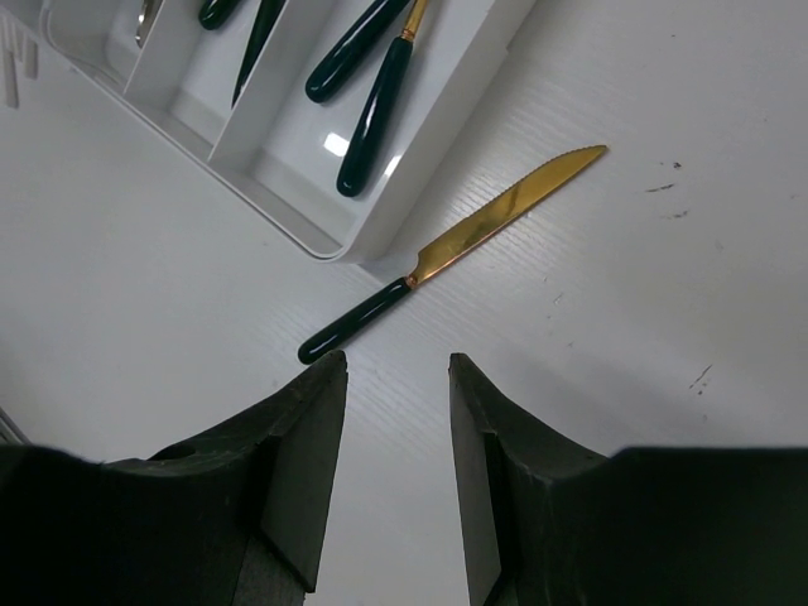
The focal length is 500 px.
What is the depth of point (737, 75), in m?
0.205
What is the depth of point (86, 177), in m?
0.367
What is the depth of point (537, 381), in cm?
24.2
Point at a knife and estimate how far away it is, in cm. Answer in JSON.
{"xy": [477, 227], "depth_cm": 25.0}
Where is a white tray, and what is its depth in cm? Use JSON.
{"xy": [273, 148], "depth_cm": 29.1}
